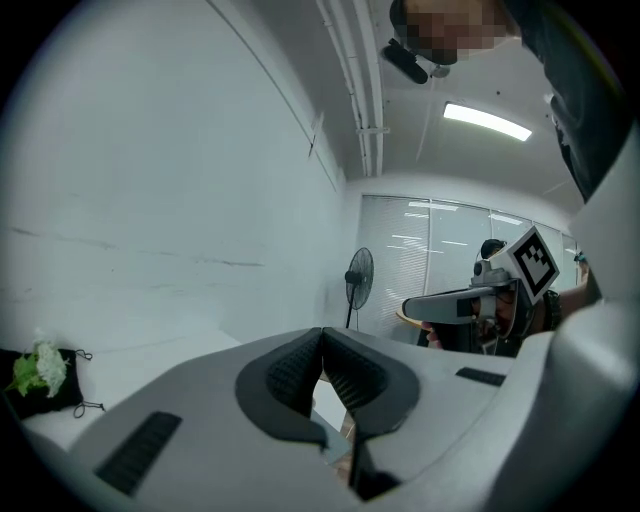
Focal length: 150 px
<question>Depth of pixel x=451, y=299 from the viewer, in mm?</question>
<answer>120 mm</answer>
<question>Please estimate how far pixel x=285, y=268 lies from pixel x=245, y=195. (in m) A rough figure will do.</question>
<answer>0.56 m</answer>
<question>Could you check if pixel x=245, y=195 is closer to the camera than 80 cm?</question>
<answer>Yes</answer>
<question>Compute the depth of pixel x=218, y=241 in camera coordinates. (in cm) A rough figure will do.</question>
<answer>55 cm</answer>
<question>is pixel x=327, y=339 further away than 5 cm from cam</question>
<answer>Yes</answer>
